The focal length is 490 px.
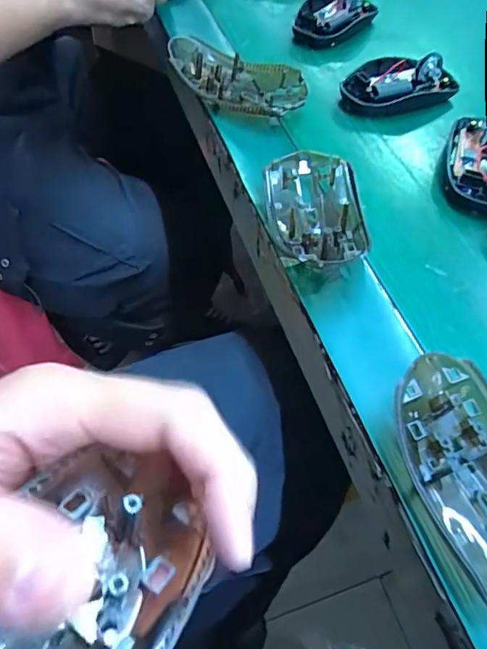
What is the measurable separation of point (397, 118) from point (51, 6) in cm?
28.5

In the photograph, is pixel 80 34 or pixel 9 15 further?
pixel 80 34

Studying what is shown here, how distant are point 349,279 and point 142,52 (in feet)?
2.438

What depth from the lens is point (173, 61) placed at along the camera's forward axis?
1.246 feet

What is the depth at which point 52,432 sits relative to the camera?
13.2 cm

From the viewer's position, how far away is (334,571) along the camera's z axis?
89.1 centimetres

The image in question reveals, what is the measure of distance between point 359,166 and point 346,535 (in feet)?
2.507

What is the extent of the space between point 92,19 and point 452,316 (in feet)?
1.215

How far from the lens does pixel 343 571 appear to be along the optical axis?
88.8 centimetres

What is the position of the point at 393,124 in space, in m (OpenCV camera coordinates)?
(0.122, -0.162, 0.396)

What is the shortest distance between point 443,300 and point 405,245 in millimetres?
47

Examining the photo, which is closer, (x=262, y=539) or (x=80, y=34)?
(x=262, y=539)

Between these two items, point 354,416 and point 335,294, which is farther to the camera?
point 335,294

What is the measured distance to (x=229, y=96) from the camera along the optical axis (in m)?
0.409

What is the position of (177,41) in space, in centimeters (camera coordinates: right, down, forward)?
(-5.2, -22.4, 38.7)

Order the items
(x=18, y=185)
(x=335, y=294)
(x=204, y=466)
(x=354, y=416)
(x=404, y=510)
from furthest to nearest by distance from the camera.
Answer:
(x=18, y=185), (x=335, y=294), (x=354, y=416), (x=404, y=510), (x=204, y=466)

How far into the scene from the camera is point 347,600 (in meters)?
0.852

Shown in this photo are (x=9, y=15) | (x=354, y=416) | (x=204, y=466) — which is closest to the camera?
(x=204, y=466)

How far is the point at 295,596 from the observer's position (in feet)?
2.850

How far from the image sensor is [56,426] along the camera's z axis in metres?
0.132

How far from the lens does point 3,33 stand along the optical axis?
0.355 meters

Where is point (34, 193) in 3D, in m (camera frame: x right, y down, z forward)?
(-0.224, -0.141, 0.523)

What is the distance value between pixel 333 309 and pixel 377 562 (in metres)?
0.761
